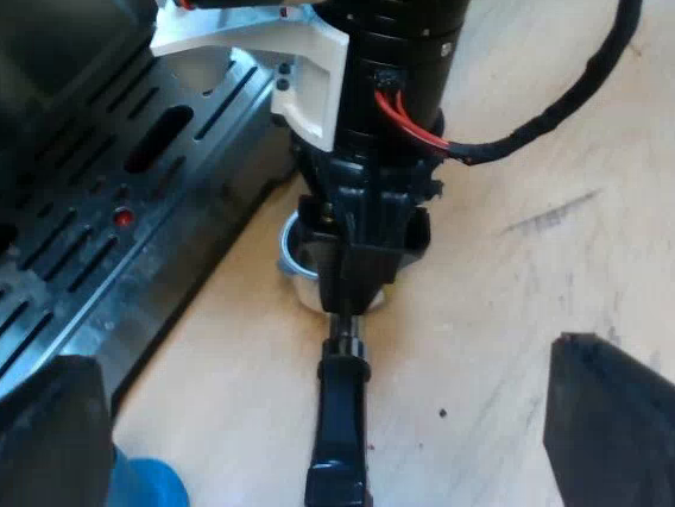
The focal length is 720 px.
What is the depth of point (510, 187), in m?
0.432
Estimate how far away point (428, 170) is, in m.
0.285
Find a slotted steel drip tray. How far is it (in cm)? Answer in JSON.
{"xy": [75, 248], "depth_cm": 36.5}
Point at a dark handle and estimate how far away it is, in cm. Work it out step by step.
Location: (336, 480)
Opposite edges: (318, 431), (365, 432)
Apparent span = √((365 - 318)² + (432 - 431)²) = 47 px
Actual span ≈ 2.1 cm
Depth = focal length × actual span / apparent span = 720 × 2.1 / 47 = 32.2 cm
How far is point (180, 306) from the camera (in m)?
0.403
